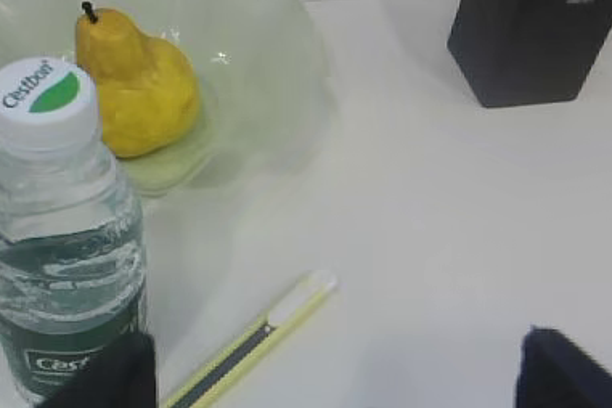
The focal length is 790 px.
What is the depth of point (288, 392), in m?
0.380
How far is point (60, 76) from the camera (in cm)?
24.9
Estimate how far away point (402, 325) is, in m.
0.414
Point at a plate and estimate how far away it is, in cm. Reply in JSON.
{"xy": [248, 36], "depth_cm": 51.7}
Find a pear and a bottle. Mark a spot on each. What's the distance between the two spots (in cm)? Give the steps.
Pear: pixel (148, 92), depth: about 42.9 cm
Bottle: pixel (58, 217), depth: about 26.3 cm
Gap across the image: about 6.1 cm
Depth gap = 42.9 - 26.3 = 16.6 cm
Total distance = sqrt(gap across the image^2 + depth gap^2) = sqrt(6.1^2 + 16.6^2) = 17.7 cm
